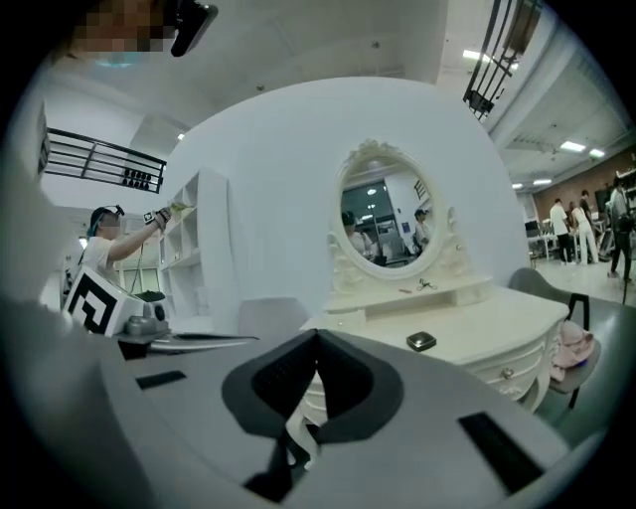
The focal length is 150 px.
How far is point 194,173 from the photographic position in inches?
35.15

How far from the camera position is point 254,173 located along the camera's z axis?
3.102 feet

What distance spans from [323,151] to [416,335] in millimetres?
960

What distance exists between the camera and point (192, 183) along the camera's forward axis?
910 millimetres

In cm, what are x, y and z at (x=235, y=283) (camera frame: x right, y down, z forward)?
(-61.2, 20.4, 98.2)

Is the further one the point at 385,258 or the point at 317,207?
the point at 317,207

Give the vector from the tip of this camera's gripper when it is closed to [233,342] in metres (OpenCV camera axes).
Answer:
(-0.076, 0.030, 0.013)

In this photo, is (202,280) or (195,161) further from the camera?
(195,161)

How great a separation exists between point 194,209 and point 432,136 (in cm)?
153.2

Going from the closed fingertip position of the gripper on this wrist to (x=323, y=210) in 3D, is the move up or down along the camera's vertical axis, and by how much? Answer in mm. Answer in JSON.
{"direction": "up", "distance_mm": 294}

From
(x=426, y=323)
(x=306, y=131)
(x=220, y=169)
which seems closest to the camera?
(x=426, y=323)

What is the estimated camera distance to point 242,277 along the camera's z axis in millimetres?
971

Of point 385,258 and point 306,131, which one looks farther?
point 306,131

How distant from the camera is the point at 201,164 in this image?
121.5 cm

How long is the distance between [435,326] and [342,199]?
2.225 feet

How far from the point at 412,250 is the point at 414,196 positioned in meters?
0.26

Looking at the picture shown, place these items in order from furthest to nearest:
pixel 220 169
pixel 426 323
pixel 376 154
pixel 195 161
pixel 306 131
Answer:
1. pixel 195 161
2. pixel 220 169
3. pixel 306 131
4. pixel 376 154
5. pixel 426 323

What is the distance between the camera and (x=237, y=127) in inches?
40.96

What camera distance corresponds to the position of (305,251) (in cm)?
81.8

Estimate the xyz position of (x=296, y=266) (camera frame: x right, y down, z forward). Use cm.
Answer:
(-13.4, 6.5, 83.5)

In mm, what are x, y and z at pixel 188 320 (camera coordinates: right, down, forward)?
(-1126, 556, 972)

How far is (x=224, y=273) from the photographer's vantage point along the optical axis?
36.00 inches

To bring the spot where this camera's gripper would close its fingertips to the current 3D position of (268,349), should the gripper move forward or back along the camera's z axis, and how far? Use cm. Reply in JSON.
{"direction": "back", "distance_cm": 3.2}

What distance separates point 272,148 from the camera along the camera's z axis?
2.921 ft

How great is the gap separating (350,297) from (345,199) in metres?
0.49

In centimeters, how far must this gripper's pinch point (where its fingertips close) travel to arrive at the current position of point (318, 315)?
72.5

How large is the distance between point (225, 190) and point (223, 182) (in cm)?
7.3
